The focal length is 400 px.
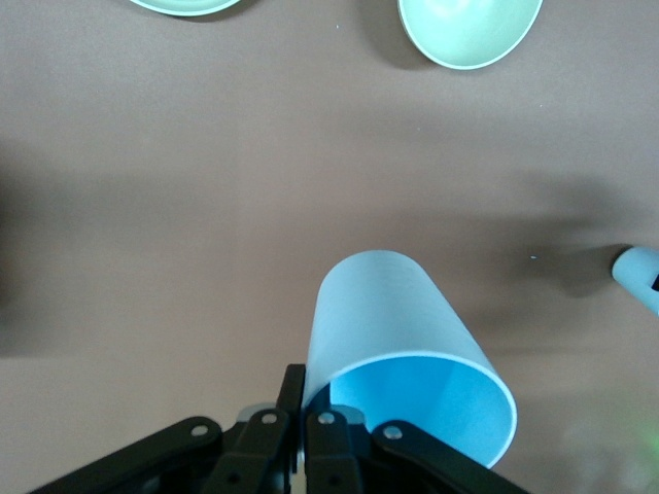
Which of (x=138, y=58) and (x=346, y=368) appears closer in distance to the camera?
(x=346, y=368)

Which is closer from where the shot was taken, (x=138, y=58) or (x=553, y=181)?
(x=138, y=58)

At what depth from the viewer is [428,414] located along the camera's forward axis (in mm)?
177

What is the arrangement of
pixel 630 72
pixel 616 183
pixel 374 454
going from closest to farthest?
1. pixel 374 454
2. pixel 630 72
3. pixel 616 183

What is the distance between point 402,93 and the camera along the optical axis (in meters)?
0.429

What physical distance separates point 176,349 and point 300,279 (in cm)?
19.0

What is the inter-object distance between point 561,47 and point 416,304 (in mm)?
426

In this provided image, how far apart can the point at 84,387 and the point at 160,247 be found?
23.6 cm

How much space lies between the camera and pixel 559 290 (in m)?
0.562

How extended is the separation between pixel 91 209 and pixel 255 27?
0.262 meters

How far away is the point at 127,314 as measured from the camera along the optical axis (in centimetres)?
49.2

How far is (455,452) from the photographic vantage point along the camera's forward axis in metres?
0.101

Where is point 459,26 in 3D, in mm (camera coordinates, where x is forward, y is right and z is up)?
(396, 127, 225)

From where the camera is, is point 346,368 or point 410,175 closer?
point 346,368

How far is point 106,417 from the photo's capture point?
553 millimetres

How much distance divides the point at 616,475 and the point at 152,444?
3.136 feet

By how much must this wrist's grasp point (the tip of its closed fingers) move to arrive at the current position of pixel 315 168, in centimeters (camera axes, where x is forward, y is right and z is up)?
(28.5, -0.9, 15.6)

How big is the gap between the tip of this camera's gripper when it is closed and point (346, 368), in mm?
48

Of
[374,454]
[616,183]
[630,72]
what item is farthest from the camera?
[616,183]

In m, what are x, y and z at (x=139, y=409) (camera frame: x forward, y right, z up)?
(0.553, -0.270, -0.220)

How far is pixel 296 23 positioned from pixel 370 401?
0.360m

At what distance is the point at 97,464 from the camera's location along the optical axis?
0.315ft

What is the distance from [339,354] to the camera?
0.135m

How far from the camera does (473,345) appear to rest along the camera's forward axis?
0.139 m

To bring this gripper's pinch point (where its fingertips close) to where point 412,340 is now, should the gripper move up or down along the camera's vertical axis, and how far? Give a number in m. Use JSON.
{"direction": "up", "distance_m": 0.034}

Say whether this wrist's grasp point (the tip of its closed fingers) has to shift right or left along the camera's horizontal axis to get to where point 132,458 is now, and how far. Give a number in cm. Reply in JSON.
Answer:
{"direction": "left", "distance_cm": 3.9}

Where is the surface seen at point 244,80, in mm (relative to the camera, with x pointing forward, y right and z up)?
(404, -90, 174)
